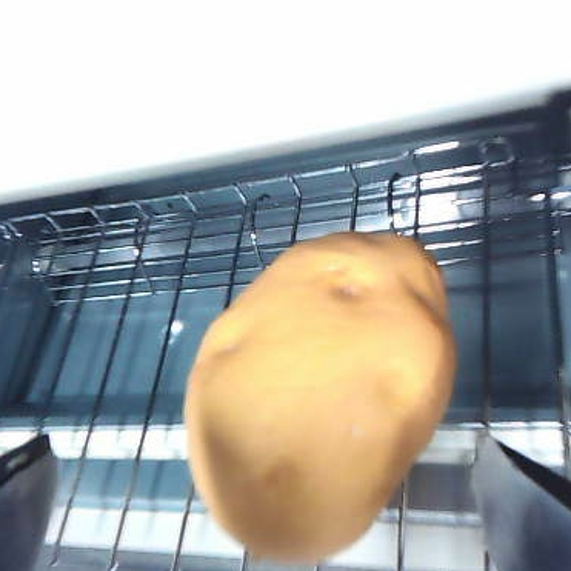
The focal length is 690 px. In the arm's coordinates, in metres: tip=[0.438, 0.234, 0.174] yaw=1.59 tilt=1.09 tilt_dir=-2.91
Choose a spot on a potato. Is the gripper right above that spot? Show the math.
Potato: at (319, 390)
Going straight down, the gripper lands at: (298, 494)
Error right in the image ≈ 0.008 m
Error up in the image ≈ 0.019 m
Image right, in the arm's axes = (cos(yaw), sin(yaw)) = (cos(1.59), sin(1.59)) = (-0.019, 1.000)
Image up, in the arm's axes = (-sin(yaw), cos(yaw)) = (-1.000, -0.019)
Move = error right * image right + error up * image up = 0.008 * (-0.019, 1.000) + 0.019 * (-1.000, -0.019) = (-0.019, 0.008) m
Goal = tip + move = (0.438, 0.234) + (-0.019, 0.008) = (0.419, 0.242) m
Length of the move = sqrt((-0.019)^2 + 0.008^2) = 0.021 m
Lined up (within 0.02 m)? 0.021 >= 0.02, so no
